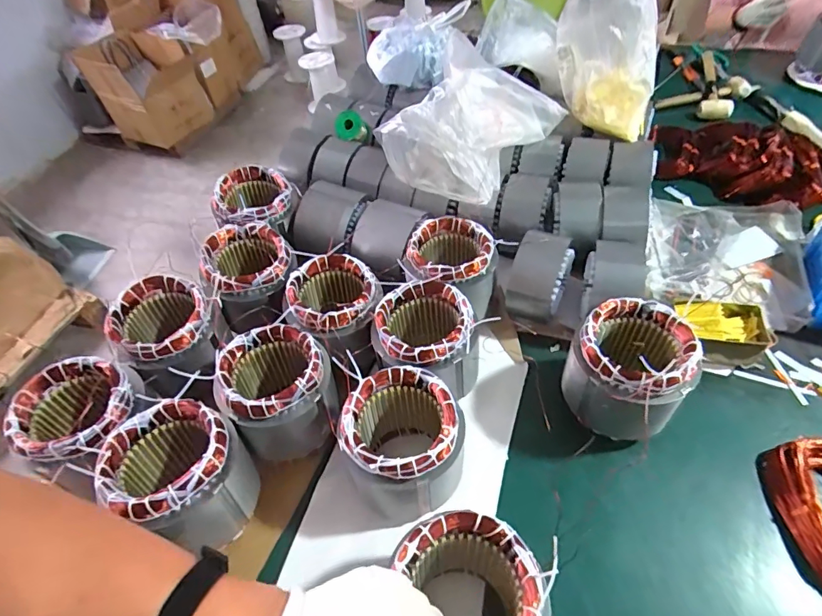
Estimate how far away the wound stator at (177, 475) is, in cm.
58.1
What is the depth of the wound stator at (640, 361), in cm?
64.9
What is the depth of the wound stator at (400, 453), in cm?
60.3
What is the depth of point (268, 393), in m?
0.59
